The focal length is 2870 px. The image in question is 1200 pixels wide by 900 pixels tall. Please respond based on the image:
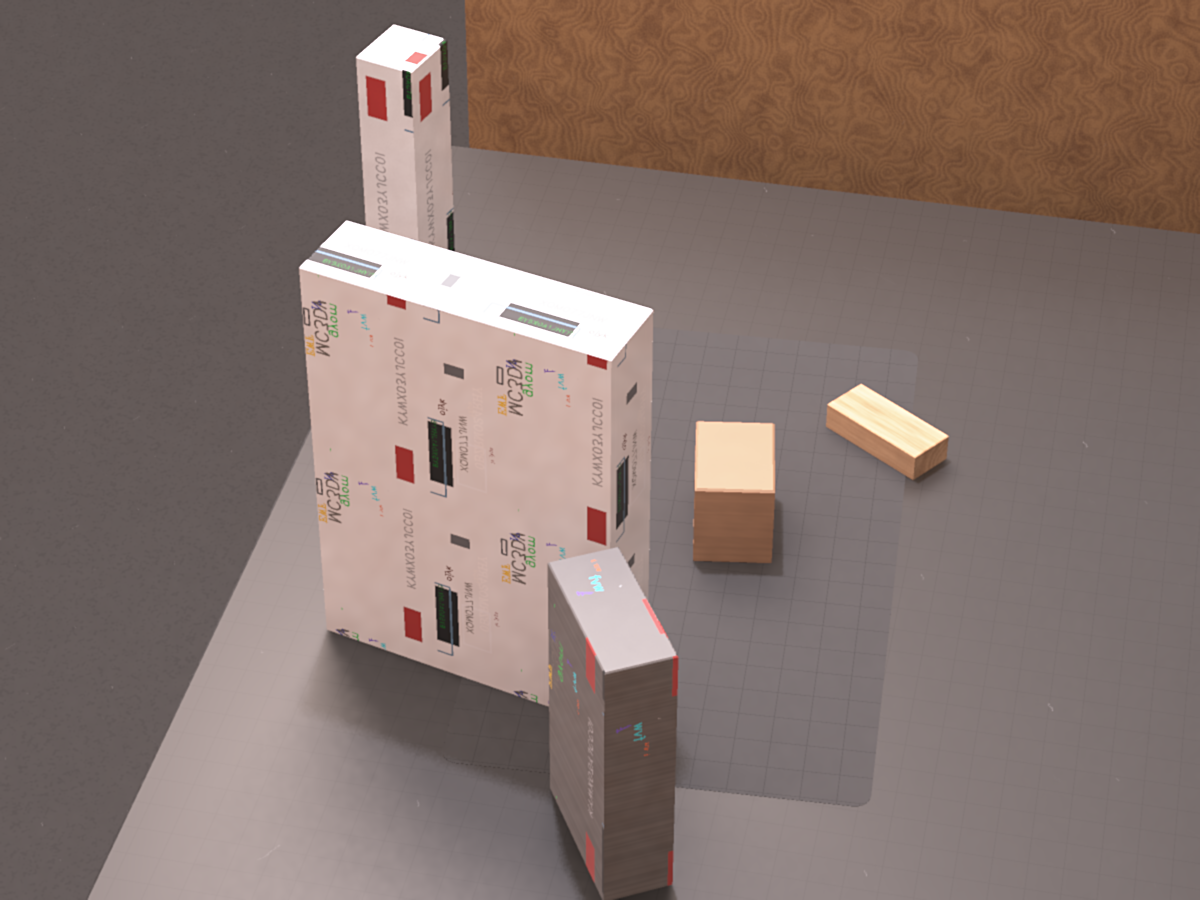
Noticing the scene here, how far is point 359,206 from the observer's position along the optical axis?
318.1 centimetres

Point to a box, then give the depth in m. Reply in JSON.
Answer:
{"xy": [468, 448], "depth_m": 1.582}

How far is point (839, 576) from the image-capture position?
5.793 ft

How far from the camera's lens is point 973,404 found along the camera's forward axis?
1.90 metres

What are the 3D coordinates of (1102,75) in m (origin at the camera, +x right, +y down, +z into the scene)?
(0.371, -0.277, 2.125)

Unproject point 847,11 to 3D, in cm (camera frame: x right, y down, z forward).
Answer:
(18.4, -32.6, 213.7)

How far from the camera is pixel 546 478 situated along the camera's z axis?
5.142ft

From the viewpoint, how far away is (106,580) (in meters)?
2.69

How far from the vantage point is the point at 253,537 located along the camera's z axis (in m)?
2.74

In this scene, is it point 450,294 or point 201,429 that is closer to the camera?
point 450,294

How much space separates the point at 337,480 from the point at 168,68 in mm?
1863

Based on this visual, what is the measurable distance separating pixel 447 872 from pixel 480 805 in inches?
2.11

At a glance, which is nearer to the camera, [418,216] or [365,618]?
[365,618]

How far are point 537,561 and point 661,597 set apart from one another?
0.16m

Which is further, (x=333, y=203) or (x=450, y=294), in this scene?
(x=333, y=203)

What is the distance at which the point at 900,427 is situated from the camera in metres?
1.85

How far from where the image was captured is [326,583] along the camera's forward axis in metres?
1.70

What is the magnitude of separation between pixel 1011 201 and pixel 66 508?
1.03 m
